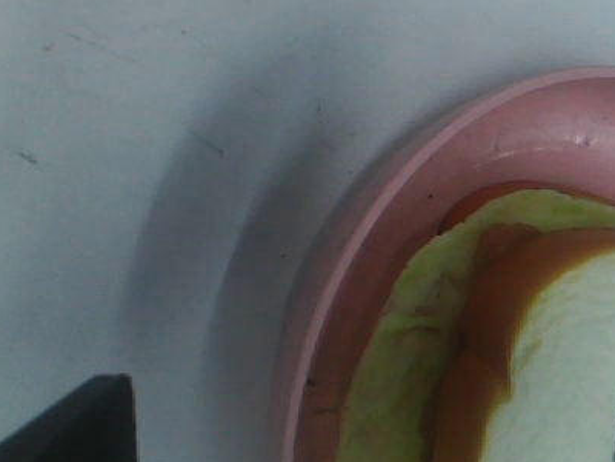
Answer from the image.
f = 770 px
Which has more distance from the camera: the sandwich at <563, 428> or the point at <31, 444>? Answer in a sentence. Depth comparison of the point at <31, 444> and the sandwich at <563, 428>: the farther is the sandwich at <563, 428>.
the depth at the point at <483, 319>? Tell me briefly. The point at <483, 319> is at a depth of 19.9 centimetres.
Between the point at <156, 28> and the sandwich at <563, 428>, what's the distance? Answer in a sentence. The distance of the point at <156, 28> from the sandwich at <563, 428> is about 15.0 centimetres.
